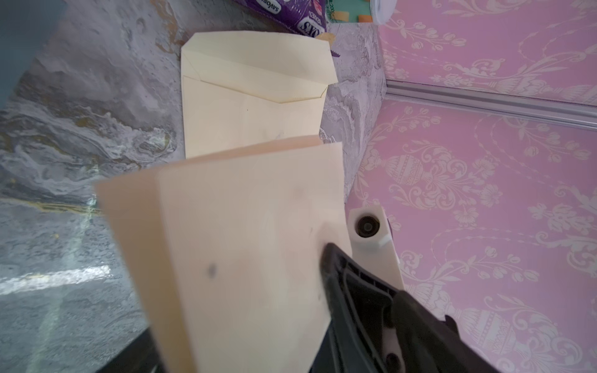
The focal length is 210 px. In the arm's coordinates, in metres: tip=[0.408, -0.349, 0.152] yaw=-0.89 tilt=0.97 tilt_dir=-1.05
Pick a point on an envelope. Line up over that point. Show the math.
Envelope: at (251, 109)
Spot straight below the gripper: (296, 301)
Offset right in the picture ~ 0.108 m (as if seen from straight overhead; perspective puts the point's pixel left of the landing spot)
Offset up in the picture ~ 0.033 m
Picture right, in the arm's axes = (cos(yaw), sin(yaw)) = (cos(-0.89), sin(-0.89)) = (0.629, -0.777)
Picture up, in the arm's axes = (-sin(yaw), cos(yaw)) = (0.777, 0.629)
Move = offset right * picture right + offset up * picture up = 0.108 * (0.629, -0.777) + 0.033 * (0.777, 0.629) = (0.094, -0.063) m
Target = tip + move = (0.408, -0.349) + (0.094, -0.063) = (0.502, -0.412) m
Length of the move = sqrt(0.094**2 + (-0.063)**2) = 0.113 m
Lined up to begin with (within 0.02 m)? 0.113 >= 0.02, so no
